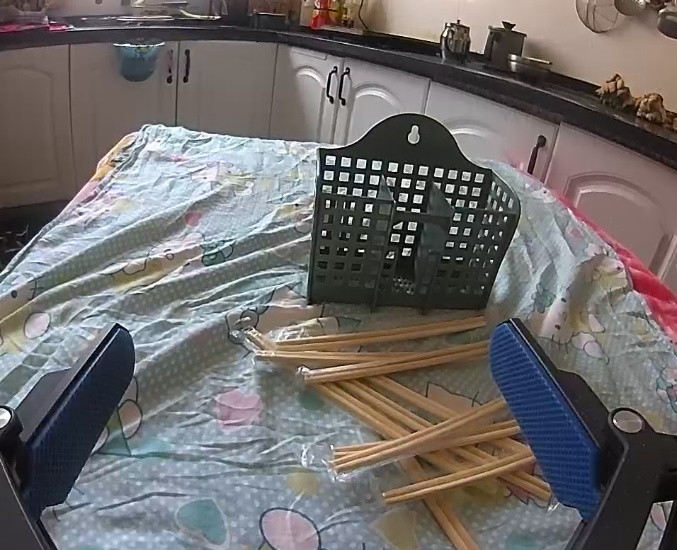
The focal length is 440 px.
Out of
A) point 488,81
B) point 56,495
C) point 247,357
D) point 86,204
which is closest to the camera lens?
point 56,495

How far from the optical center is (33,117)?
115.8cm

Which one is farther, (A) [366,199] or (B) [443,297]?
(B) [443,297]

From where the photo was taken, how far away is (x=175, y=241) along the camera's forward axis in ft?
1.419

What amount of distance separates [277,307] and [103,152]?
4.543 feet

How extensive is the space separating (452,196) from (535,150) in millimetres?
551

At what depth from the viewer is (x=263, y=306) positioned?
357 millimetres

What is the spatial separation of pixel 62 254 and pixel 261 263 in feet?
0.671

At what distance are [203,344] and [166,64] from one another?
140.9 cm

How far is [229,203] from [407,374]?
12.58 inches

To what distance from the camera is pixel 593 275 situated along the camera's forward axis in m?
0.490

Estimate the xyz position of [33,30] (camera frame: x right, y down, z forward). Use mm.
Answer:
(-997, -766, 1000)

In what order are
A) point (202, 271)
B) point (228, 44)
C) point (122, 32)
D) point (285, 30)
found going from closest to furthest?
point (202, 271) → point (122, 32) → point (228, 44) → point (285, 30)

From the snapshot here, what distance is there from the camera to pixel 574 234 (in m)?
0.581

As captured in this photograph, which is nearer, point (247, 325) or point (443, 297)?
point (247, 325)

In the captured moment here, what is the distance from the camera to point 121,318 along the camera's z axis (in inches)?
12.81

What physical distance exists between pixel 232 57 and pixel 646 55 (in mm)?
1470

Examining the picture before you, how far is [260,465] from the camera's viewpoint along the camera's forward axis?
0.242 m

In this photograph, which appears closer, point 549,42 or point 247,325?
point 247,325

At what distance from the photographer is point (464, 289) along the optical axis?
39.6cm

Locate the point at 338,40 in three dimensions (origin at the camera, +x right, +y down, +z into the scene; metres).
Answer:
(0.008, -0.782, 1.318)

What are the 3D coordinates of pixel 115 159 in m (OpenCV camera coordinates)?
(-0.347, -0.172, 0.598)

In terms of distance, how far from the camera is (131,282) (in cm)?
36.4
